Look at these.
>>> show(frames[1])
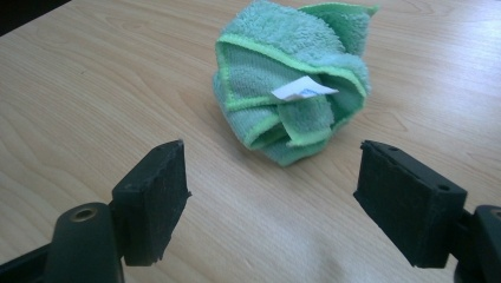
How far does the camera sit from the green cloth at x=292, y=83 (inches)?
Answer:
5.7 inches
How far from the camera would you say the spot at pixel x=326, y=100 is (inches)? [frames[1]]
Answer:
6.1 inches
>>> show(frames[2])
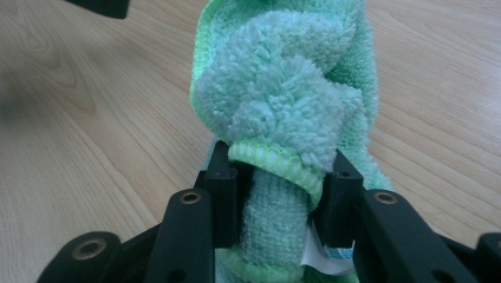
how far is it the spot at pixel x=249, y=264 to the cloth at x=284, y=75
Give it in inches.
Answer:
2.2 inches
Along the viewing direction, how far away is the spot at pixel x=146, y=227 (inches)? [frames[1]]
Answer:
2.7 inches
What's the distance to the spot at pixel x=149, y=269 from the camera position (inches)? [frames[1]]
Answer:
5.7 inches
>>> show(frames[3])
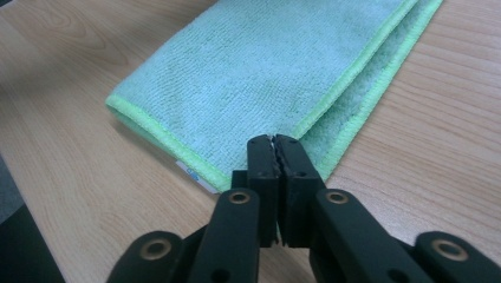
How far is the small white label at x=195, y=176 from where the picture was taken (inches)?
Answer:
4.3 inches
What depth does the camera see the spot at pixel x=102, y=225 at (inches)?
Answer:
4.7 inches
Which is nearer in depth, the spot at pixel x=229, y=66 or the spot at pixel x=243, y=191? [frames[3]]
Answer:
the spot at pixel x=243, y=191
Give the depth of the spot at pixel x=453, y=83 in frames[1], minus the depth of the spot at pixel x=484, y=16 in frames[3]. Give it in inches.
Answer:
2.0 inches
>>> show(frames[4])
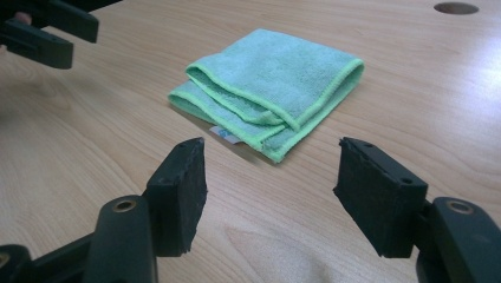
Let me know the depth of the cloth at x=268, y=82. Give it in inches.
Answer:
8.3 inches
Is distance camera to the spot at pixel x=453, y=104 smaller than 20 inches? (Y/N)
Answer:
Y
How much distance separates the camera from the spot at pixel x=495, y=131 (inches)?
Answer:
7.1 inches
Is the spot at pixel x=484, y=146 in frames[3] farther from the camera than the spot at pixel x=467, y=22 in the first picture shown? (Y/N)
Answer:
N
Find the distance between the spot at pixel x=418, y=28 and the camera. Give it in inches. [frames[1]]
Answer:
9.9 inches
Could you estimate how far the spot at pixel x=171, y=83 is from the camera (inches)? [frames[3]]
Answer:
5.3 inches
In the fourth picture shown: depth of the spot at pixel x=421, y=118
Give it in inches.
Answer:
7.8 inches
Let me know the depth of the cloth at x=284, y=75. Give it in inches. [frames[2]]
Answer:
3.0 inches
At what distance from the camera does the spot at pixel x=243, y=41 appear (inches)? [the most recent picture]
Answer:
10.5 inches
